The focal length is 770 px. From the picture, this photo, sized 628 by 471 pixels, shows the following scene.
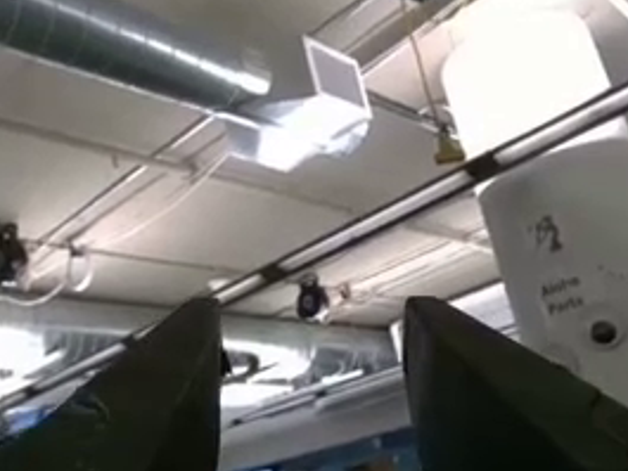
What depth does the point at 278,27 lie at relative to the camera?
8.431 feet

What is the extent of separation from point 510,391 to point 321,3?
100.92 inches

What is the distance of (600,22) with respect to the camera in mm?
2878

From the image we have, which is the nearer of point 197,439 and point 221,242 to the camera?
point 197,439

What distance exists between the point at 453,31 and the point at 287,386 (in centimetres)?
276.4

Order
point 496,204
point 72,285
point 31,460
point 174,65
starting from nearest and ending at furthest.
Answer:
point 31,460 → point 174,65 → point 496,204 → point 72,285

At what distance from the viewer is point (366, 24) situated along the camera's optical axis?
2.646 metres

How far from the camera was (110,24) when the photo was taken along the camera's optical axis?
195.7 centimetres

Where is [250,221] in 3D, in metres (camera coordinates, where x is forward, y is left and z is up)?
(3.813, 0.325, 0.072)

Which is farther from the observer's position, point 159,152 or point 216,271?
point 216,271

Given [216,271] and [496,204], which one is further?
[216,271]

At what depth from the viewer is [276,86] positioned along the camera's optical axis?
2.482 m

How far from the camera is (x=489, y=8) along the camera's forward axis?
2.695 m

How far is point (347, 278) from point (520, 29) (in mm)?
2158

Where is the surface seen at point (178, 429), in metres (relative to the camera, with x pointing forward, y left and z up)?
(0.069, 0.012, -0.017)

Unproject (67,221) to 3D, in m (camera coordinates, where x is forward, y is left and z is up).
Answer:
(3.459, 1.138, 0.065)

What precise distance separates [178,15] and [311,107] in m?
0.522

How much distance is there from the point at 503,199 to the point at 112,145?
150.6 cm

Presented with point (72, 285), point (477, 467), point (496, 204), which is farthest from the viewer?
point (72, 285)

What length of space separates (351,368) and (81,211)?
2256 mm

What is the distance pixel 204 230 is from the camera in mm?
3798

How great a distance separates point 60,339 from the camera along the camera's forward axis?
12.864 ft

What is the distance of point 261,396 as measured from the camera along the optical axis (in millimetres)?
4816
